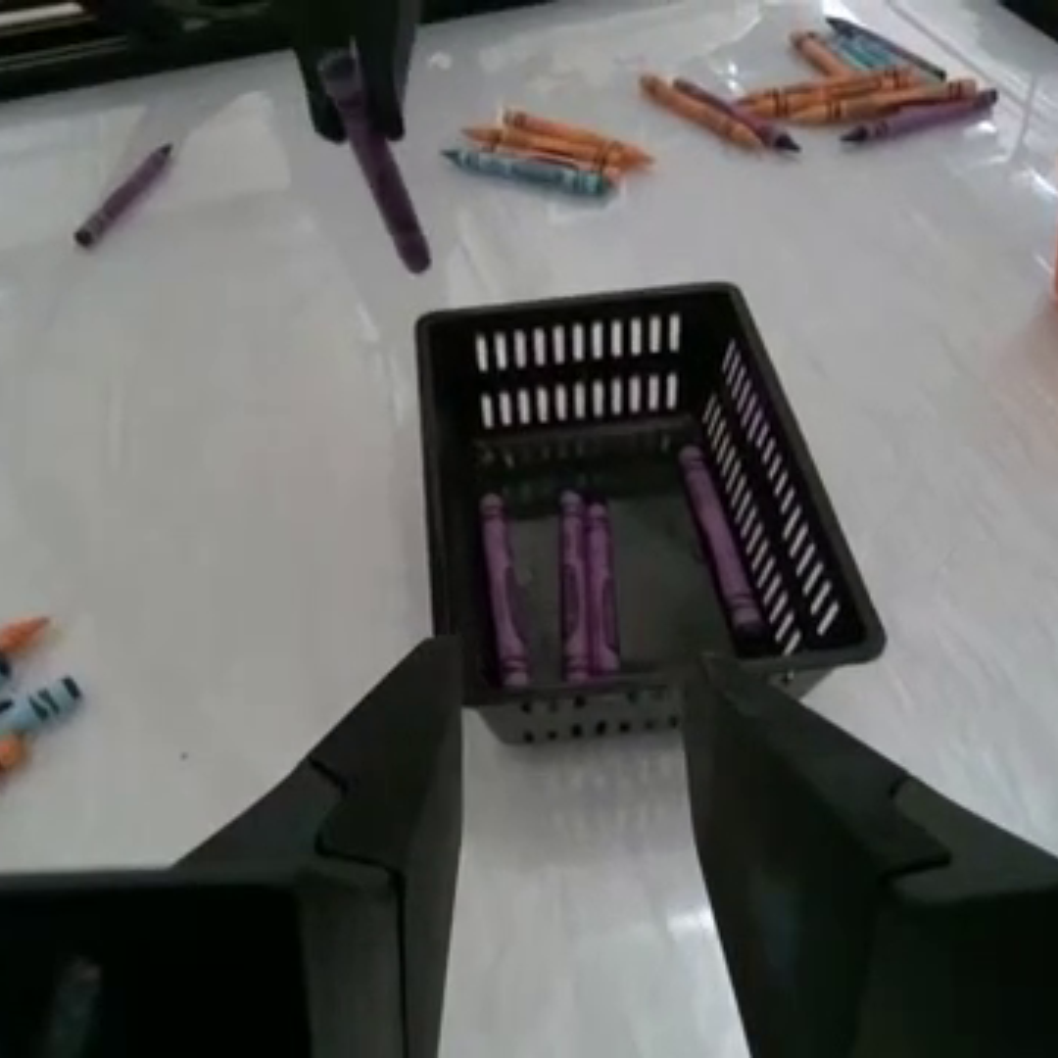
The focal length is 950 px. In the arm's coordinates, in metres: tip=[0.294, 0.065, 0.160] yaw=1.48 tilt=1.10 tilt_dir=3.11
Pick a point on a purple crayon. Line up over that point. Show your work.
Purple crayon: at (718, 533)
Spot straight below the gripper: (605, 1051)
Error right in the image ≈ 0.050 m
Error up in the image ≈ 0.151 m
Image right, in the arm's axes = (cos(yaw), sin(yaw)) = (cos(1.48), sin(1.48)) = (0.091, 0.996)
Image up, in the arm's axes = (-sin(yaw), cos(yaw)) = (-0.996, 0.091)
Move = error right × image right + error up × image up = 0.050 × (0.091, 0.996) + 0.151 × (-0.996, 0.091) = (-0.146, 0.064) m
New position = tip + move = (0.294, 0.065) + (-0.146, 0.064) = (0.148, 0.129) m
Distance to move = √((-0.146)² + 0.064²) = 0.159 m
Lined up before the move (within 0.02 m)? 0.159 ≥ 0.02, so no
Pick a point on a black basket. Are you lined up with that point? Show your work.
Black basket: at (580, 383)
Spot straight below the gripper: (605, 1051)
Error right in the image ≈ 0.009 m, ignoring height (the point only appears left of the landing spot because of the viewpoint)
Error up in the image ≈ 0.214 m
Image right, in the arm's axes = (cos(yaw), sin(yaw)) = (cos(1.48), sin(1.48)) = (0.091, 0.996)
Image up, in the arm's axes = (-sin(yaw), cos(yaw)) = (-0.996, 0.091)
Move = error right × image right + error up × image up = 0.009 × (0.091, 0.996) + 0.214 × (-0.996, 0.091) = (-0.212, 0.028) m
New position = tip + move = (0.294, 0.065) + (-0.212, 0.028) = (0.082, 0.093) m
Distance to move = √((-0.212)² + 0.028²) = 0.214 m
Lined up (within 0.02 m)? 0.214 ≥ 0.02, so no
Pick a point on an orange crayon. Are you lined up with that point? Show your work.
Orange crayon: at (13, 636)
Spot straight below the gripper: (605, 1051)
Error right in the image ≈ -0.186 m
Error up in the image ≈ 0.125 m
Image right, in the arm's axes = (cos(yaw), sin(yaw)) = (cos(1.48), sin(1.48)) = (0.091, 0.996)
Image up, in the arm's axes = (-sin(yaw), cos(yaw)) = (-0.996, 0.091)
Move = error right × image right + error up × image up = -0.186 × (0.091, 0.996) + 0.125 × (-0.996, 0.091) = (-0.141, -0.174) m
New position = tip + move = (0.294, 0.065) + (-0.141, -0.174) = (0.153, -0.109) m
Distance to move = √((-0.141)² + (-0.174)²) = 0.224 m
Lined up (within 0.02 m)? 0.224 ≥ 0.02, so no
